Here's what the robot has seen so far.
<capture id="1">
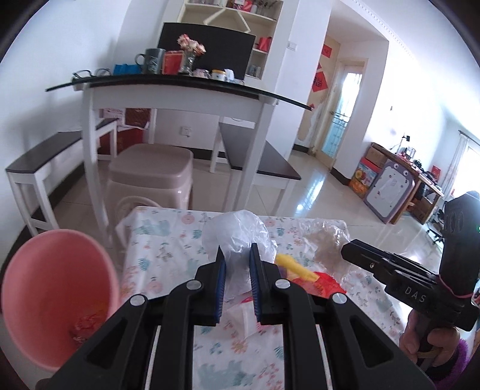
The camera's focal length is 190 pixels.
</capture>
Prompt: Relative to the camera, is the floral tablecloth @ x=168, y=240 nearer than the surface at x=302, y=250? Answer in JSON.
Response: {"estimate": true}

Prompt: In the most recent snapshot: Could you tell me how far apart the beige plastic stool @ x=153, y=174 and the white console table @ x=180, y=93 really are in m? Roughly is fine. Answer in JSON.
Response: {"estimate_m": 0.25}

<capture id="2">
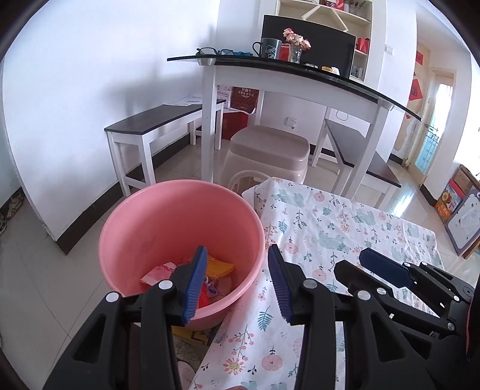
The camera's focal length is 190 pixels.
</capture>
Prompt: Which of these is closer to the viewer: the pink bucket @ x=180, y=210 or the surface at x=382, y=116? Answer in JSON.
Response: {"estimate": "pink bucket @ x=180, y=210"}

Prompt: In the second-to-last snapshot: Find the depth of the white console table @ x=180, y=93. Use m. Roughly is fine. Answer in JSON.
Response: {"estimate_m": 0.45}

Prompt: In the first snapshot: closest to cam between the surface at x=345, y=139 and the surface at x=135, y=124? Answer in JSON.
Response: {"estimate": "surface at x=135, y=124"}

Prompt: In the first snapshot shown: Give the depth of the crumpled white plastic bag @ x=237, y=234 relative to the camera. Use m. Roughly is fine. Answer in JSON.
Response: {"estimate_m": 0.12}

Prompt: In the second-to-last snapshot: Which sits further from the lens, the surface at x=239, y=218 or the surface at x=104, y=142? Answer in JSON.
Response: {"estimate": "surface at x=104, y=142"}

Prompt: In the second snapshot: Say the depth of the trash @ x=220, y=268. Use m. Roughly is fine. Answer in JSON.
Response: {"estimate_m": 0.34}

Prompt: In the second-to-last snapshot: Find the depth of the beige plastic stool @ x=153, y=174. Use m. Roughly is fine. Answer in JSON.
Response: {"estimate_m": 0.50}

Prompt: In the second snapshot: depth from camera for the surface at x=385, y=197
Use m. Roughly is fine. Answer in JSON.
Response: {"estimate_m": 0.65}

